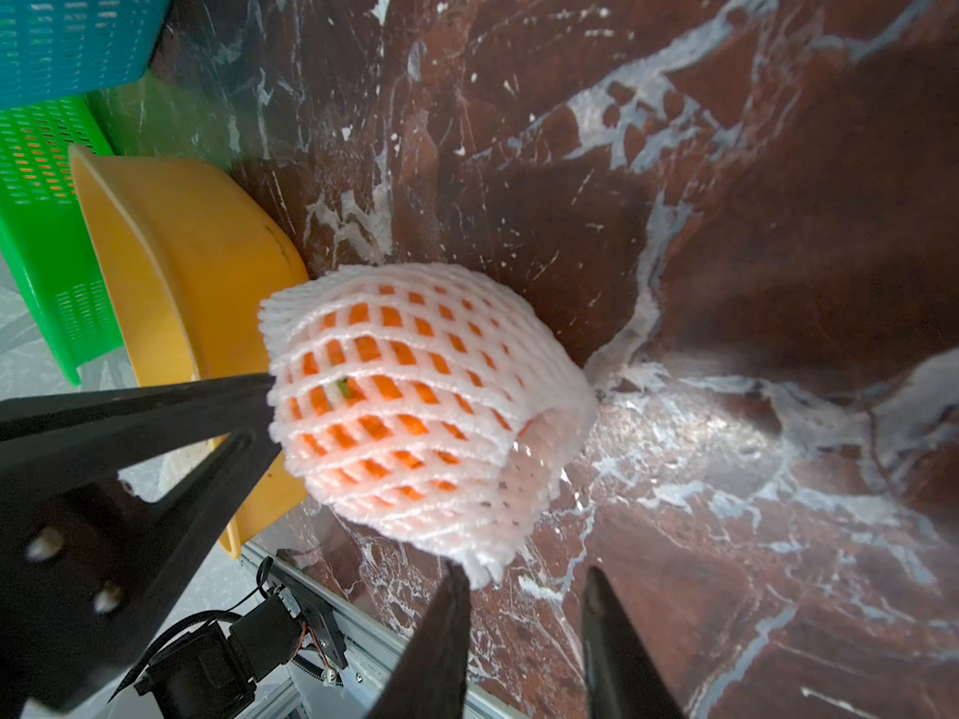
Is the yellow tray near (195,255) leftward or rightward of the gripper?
left
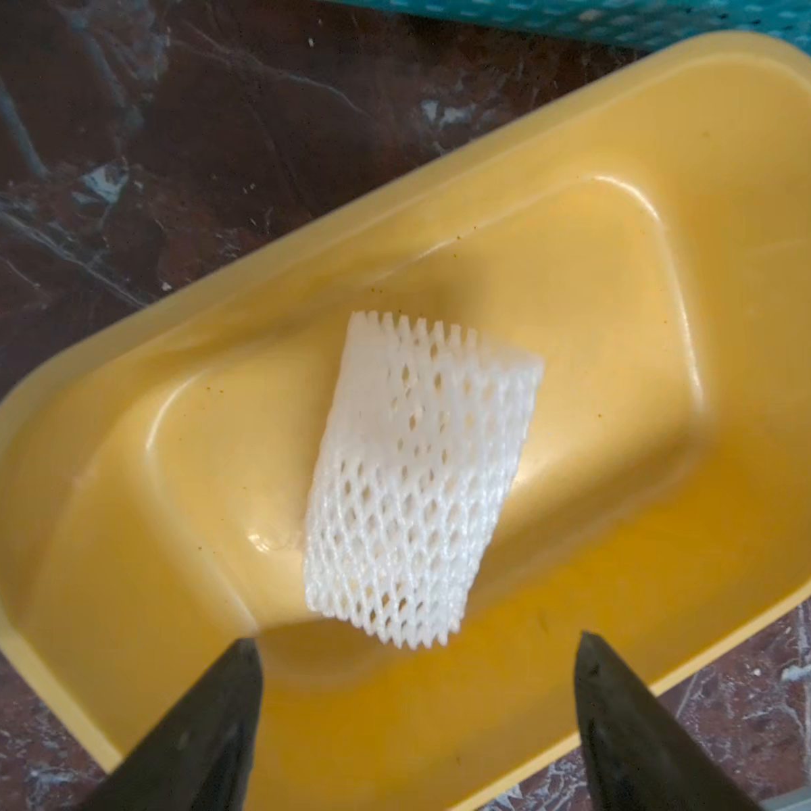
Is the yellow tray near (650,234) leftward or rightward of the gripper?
right
